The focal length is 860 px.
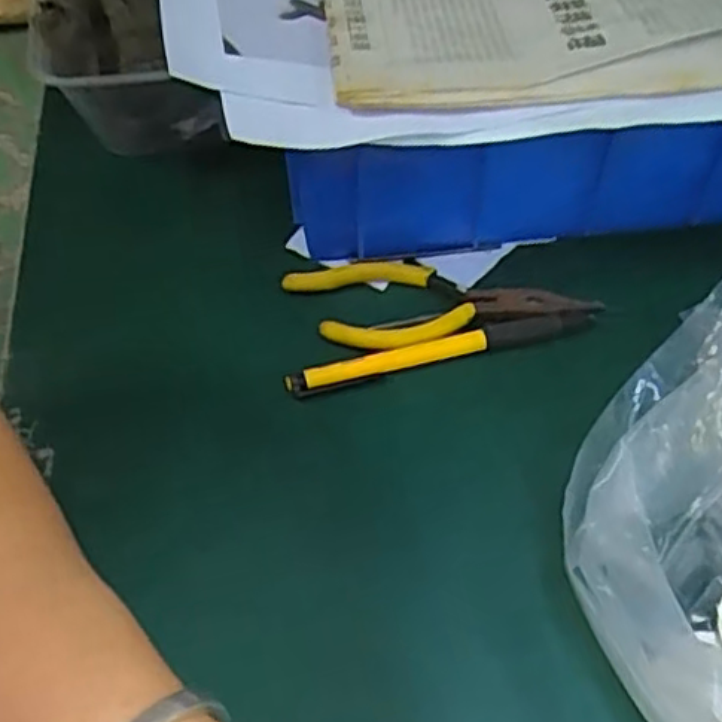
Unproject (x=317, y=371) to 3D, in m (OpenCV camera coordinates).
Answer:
(-0.018, 0.005, 0.368)

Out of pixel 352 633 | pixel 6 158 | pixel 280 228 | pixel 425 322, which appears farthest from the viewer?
pixel 6 158

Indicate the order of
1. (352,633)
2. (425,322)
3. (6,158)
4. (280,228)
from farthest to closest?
1. (6,158)
2. (280,228)
3. (425,322)
4. (352,633)

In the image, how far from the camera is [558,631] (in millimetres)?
311

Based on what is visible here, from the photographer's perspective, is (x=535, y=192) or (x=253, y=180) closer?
(x=535, y=192)

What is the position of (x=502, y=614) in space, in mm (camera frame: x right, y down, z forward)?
(53, 96, 318)

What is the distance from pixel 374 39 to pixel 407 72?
0.93 inches

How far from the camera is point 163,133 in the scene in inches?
17.73

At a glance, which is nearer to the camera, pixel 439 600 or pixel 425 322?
pixel 439 600

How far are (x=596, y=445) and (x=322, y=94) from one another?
0.172 m

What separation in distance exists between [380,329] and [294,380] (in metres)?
0.046

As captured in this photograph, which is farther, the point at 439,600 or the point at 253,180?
the point at 253,180

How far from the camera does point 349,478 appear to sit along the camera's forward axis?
34.9 centimetres

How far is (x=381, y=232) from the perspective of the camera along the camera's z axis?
40.9 centimetres

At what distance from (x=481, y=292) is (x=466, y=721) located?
188mm

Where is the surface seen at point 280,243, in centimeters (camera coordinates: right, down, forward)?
(-3.9, -5.7, 42.3)

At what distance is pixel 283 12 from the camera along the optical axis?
0.378 m

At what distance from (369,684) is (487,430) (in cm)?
11.3

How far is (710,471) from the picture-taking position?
302 mm

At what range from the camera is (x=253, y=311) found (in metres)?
0.401

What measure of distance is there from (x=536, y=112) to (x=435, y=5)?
76mm

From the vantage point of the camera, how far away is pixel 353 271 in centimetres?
40.4

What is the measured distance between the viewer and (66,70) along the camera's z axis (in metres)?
0.414
